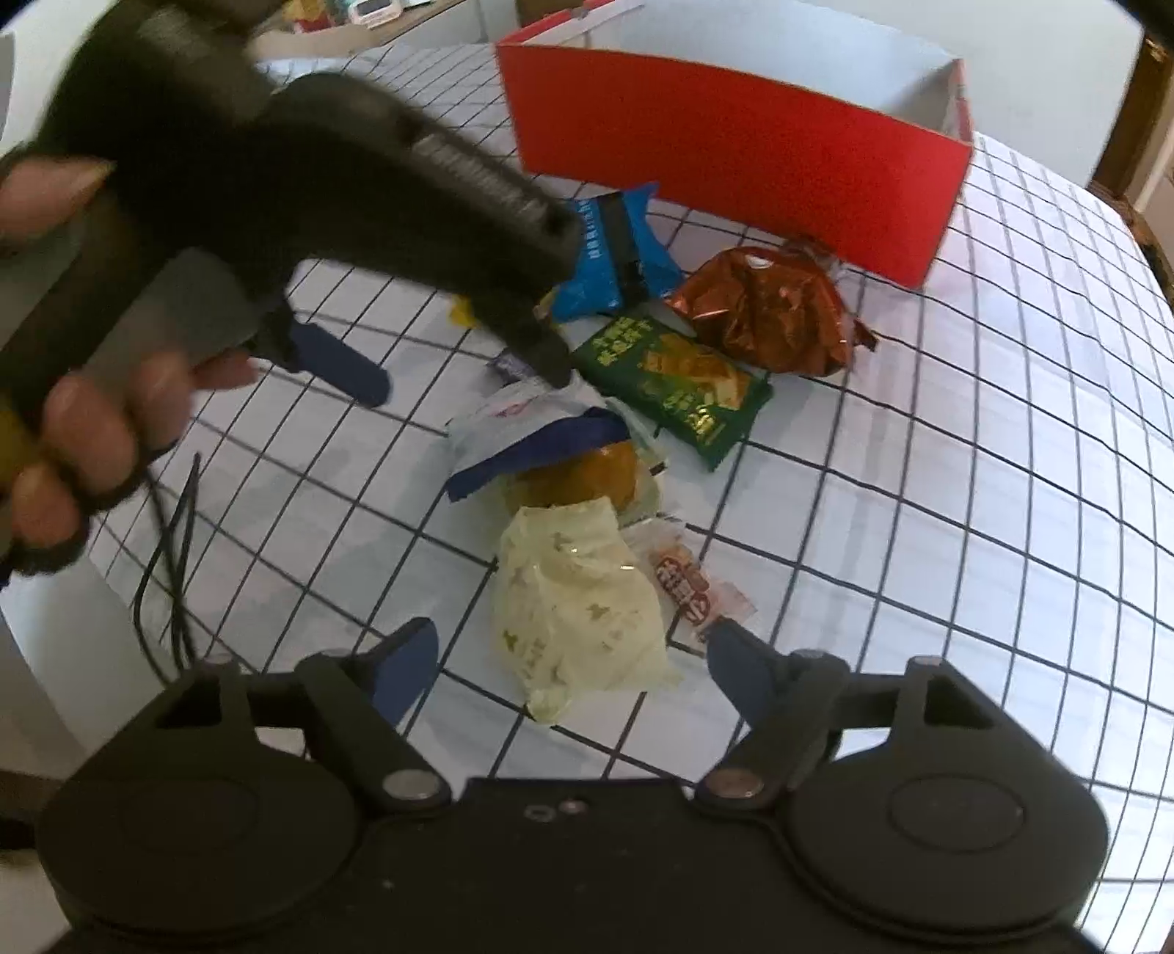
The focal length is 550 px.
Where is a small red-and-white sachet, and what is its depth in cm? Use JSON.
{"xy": [690, 580], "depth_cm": 19.5}
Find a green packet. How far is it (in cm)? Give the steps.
Pixel: (672, 373)
Edge pixels: (604, 326), (750, 431)
Size in pixels = √((750 - 604)² + (431 - 326)²) = 180 px
Actual size ≈ 8.3 cm
Distance from the camera = focal length × actual size / size in pixels = 550 × 8.3 / 180 = 25.4 cm
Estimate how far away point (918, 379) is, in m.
0.233
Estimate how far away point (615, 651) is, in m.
0.154
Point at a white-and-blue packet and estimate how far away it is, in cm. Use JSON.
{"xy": [522, 421], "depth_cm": 18.7}
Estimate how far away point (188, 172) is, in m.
0.073
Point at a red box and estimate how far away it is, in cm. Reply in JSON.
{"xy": [734, 153], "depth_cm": 24.4}
